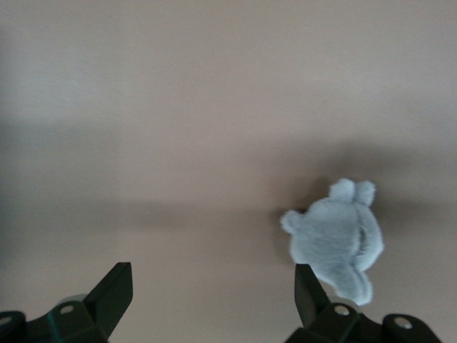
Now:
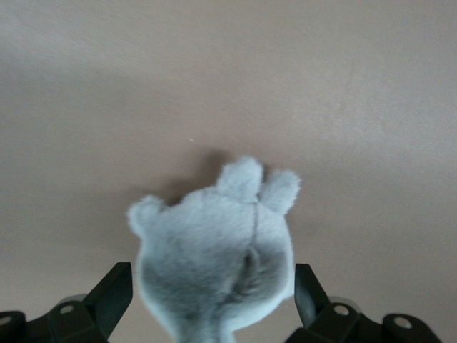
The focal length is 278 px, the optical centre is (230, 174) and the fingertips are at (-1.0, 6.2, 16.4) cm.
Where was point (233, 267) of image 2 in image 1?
[356, 237]
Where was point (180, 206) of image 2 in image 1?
[312, 211]
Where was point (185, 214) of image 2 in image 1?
[318, 215]
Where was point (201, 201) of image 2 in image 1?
[325, 206]
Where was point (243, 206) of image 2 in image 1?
[348, 205]
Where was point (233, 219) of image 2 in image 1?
[346, 213]
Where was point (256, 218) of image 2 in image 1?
[356, 210]
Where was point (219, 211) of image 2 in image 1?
[337, 210]
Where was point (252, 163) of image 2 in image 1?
[347, 181]
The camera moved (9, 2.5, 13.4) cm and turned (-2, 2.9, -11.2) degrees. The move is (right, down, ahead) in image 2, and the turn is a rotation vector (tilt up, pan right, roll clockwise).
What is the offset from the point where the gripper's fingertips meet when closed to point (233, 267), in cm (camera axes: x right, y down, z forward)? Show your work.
Match in image 1: (356, 237)
Lens distortion: small
Without the rotation = (356, 237) rotated by (2, -2.9, 11.2) degrees = (325, 247)
Shift in x = 325 - 233 = 92 px
Pixels from centre = 325 - 230 = 95 px
Depth = (focal length × move right - pixels from centre × move ahead) / shift = (278 × 9 - 95 × 13.4) / 92 = (2502 - 1273) / 92 = 1229 / 92 = 13.4 cm
Right of the camera = (x - centre x) × depth / focal length = (233 - 230) × 13.4 / 278 = 0.1 cm
Down from the camera = (y - centre y) × depth / focal length = (267 - 174) × 13.4 / 278 = 4.5 cm
Offset = (right, down, depth) - fingertips = (0.1, 4.5, 13.4) - (-1.0, 6.2, 16.4) = (1.1, -1.7, -3.0) cm
Is that point where the fingertips would close? no
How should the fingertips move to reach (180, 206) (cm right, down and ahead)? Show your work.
Match in image 1: (312, 211)
Lens distortion: small
Without the rotation = (312, 211) rotated by (2, -2.9, 11.2) degrees = (289, 214)
Shift in x = 289 - 180 = 109 px
Pixels from centre = 289 - 230 = 59 px
Depth = (focal length × move right - pixels from centre × move ahead) / shift = (278 × 9 - 59 × 13.4) / 109 = (2502 - 790.6) / 109 = 1711.4 / 109 = 15.7 cm
Right of the camera = (x - centre x) × depth / focal length = (180 - 230) × 15.7 / 278 = -2.8 cm
Down from the camera = (y - centre y) × depth / focal length = (206 - 174) × 15.7 / 278 = 1.8 cm
Offset = (right, down, depth) - fingertips = (-2.8, 1.8, 15.7) - (-1.0, 6.2, 16.4) = (-1.8, -4.4, -0.7) cm
Is that point where the fingertips would close? no
